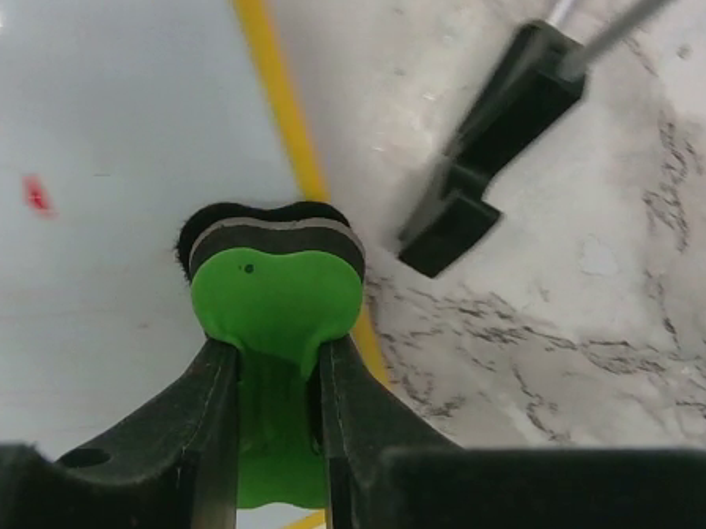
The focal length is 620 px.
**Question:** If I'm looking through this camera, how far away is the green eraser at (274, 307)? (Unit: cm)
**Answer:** 12.1 cm

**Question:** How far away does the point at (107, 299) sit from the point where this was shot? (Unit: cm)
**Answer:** 17.0 cm

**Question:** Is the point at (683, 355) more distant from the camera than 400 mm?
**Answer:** no

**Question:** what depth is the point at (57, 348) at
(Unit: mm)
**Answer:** 174 mm

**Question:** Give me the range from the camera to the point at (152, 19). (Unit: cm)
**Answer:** 14.9 cm

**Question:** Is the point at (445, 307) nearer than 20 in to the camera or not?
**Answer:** yes

